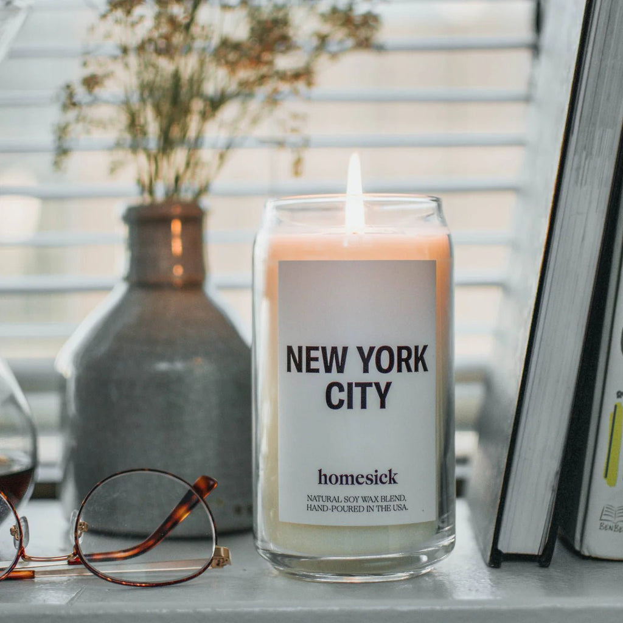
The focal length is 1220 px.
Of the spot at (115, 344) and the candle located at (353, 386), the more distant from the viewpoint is the spot at (115, 344).
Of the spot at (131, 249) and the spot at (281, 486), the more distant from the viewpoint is the spot at (131, 249).
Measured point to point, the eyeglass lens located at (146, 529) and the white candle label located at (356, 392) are 111 mm apart.
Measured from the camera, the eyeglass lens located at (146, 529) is 477 mm away.
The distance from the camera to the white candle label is 426 mm.
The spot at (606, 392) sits 451 mm from the camera.
